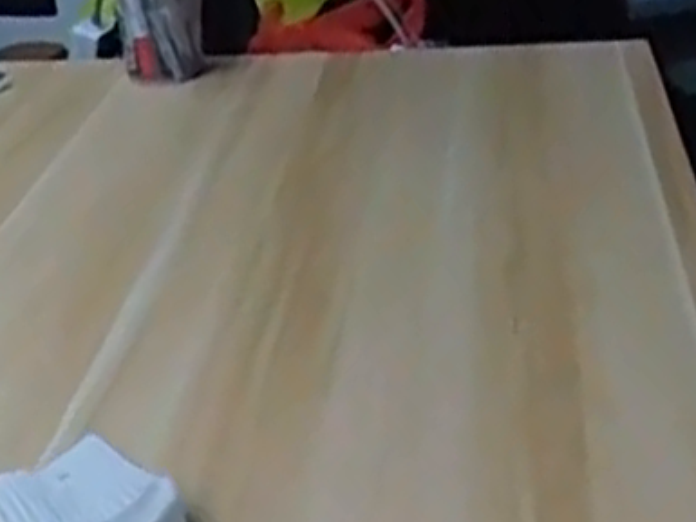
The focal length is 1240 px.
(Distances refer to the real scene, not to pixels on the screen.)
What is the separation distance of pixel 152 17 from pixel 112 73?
86mm

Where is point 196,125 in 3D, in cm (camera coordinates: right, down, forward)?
(-14.1, -12.6, 117.0)

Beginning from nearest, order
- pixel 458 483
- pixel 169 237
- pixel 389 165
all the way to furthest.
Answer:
pixel 458 483
pixel 169 237
pixel 389 165

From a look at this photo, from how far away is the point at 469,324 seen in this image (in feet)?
2.656

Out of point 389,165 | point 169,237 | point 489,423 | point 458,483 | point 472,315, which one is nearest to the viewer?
point 458,483

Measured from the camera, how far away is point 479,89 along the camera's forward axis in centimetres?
120.9

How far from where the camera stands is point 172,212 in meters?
0.988

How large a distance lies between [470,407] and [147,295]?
0.842 feet

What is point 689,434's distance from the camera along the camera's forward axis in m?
0.662

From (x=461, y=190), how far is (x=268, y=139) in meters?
0.206

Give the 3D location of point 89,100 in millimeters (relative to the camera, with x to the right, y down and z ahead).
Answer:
(-253, -158, 1245)

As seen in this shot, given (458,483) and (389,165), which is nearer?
(458,483)

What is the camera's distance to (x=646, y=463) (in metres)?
0.652

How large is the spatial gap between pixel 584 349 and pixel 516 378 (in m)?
0.049

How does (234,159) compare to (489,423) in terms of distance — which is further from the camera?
(234,159)

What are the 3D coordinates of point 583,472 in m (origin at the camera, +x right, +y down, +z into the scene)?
(0.127, 0.114, 0.660)

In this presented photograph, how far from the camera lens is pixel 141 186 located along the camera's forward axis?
105.4 cm

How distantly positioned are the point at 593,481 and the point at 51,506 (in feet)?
0.932

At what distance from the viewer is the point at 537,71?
1.239 metres

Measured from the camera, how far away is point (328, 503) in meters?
0.642

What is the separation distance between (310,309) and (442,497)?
229 mm

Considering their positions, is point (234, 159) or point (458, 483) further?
point (234, 159)

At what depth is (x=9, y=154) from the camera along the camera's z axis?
1148 mm
